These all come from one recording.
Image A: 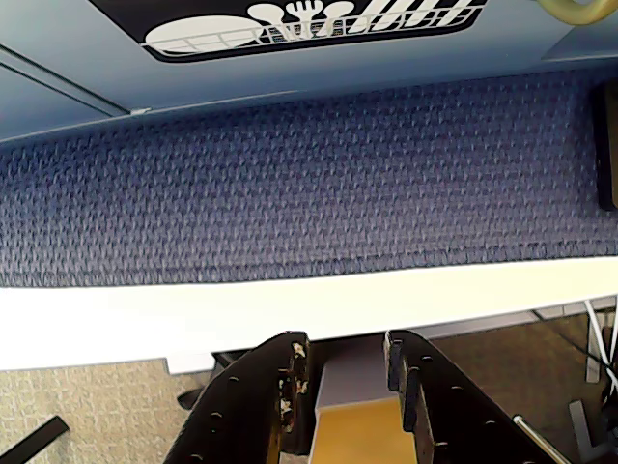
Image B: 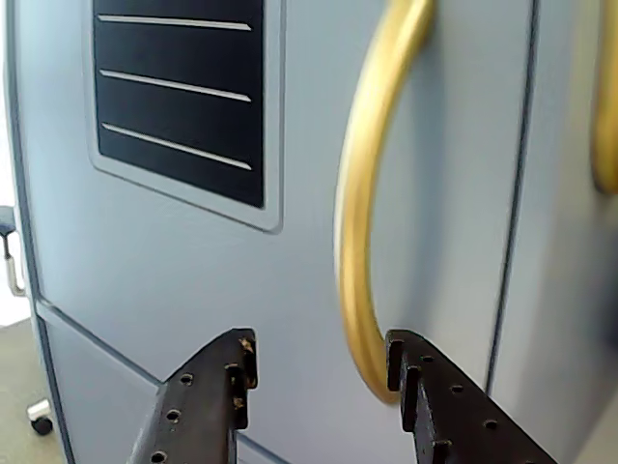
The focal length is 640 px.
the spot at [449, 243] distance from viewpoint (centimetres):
21.2
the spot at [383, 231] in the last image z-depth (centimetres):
23.1
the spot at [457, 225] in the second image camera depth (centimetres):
20.7
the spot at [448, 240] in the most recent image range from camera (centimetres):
21.1
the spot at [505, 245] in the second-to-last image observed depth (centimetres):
28.1
